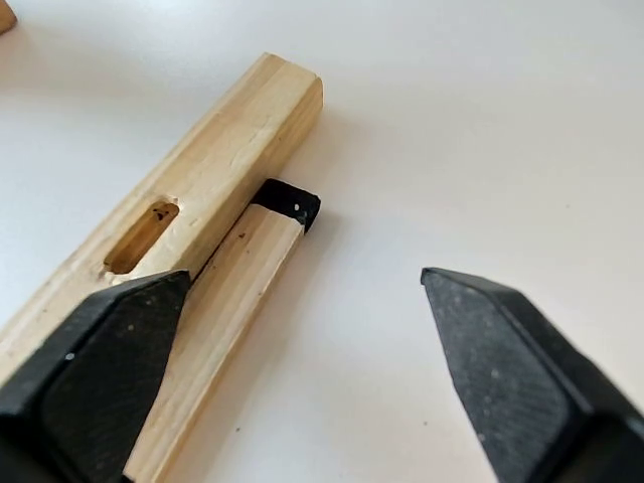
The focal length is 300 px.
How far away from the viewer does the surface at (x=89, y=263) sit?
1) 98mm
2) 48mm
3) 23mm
1
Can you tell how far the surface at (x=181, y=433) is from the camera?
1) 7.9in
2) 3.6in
2
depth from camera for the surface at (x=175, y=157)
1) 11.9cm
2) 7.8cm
1
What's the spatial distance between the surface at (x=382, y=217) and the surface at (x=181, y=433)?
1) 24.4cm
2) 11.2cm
2
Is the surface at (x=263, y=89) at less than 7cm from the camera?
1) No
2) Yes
1
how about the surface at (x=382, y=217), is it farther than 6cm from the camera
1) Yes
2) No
1
